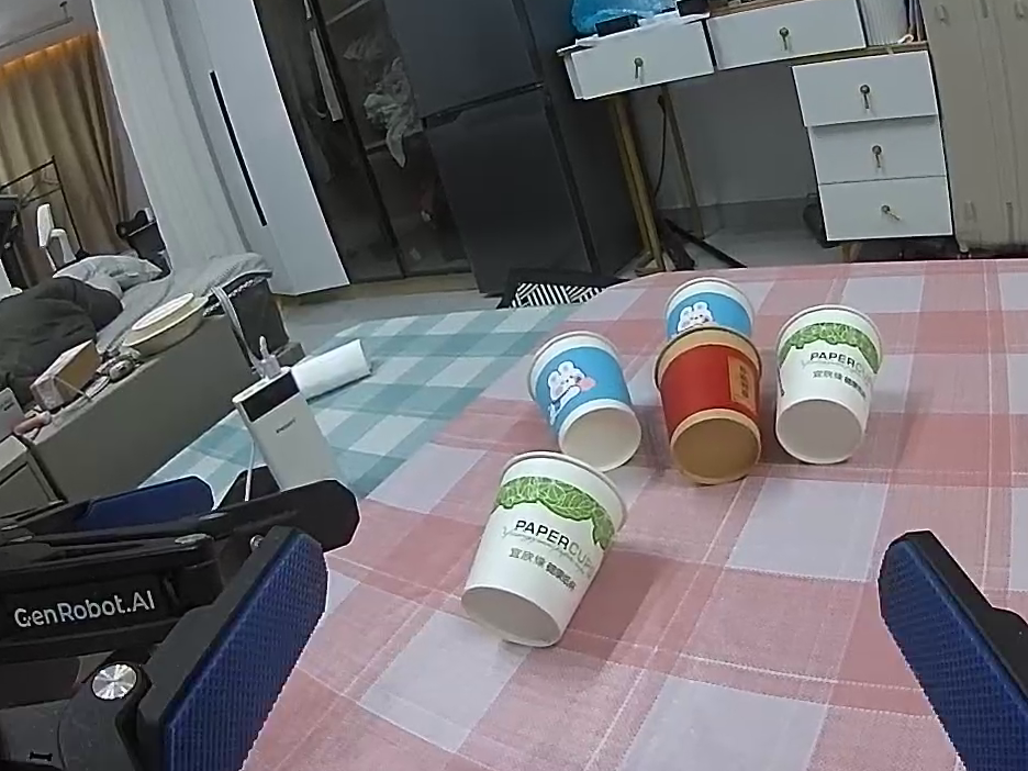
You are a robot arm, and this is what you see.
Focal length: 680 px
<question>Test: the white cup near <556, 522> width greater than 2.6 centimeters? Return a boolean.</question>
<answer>true</answer>
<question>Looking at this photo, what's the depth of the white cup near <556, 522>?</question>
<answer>about 329 millimeters</answer>
